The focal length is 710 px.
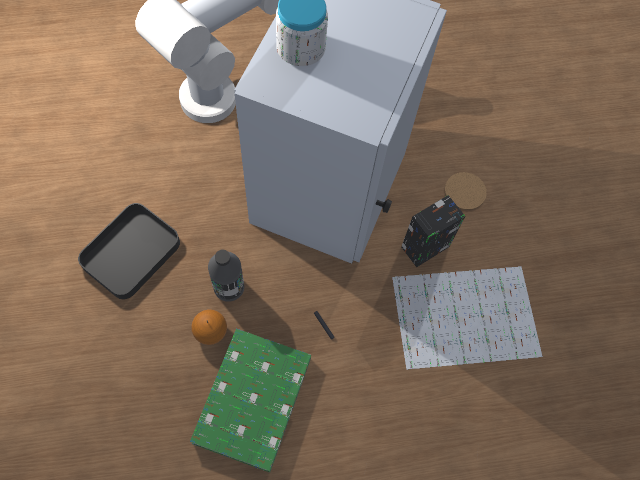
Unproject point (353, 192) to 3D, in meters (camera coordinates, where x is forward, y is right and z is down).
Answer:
(1.301, 0.062, -0.087)

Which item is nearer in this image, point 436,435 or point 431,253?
point 436,435

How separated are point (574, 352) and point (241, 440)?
0.733 metres

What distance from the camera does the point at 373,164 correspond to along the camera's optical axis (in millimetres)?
1189

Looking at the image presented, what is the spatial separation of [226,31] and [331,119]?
814mm

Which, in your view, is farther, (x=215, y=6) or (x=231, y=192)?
(x=231, y=192)

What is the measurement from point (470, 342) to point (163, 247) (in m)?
0.707

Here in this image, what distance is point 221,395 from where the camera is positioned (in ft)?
4.679

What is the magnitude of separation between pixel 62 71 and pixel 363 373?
1.054 m

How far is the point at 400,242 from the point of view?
1618mm

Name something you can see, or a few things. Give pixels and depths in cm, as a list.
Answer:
- coaster [466, 190]: 167.6 cm

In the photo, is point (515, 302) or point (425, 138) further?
point (425, 138)

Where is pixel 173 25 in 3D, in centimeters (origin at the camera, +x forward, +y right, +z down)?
(140.7, -29.1, -42.6)

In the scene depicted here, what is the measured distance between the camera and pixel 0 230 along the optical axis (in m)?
1.588

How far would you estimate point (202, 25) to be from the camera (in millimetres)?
1433

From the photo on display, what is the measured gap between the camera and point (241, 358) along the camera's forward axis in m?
1.459

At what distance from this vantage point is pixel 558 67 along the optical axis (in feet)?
6.039

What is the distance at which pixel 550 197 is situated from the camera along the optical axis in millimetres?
1682
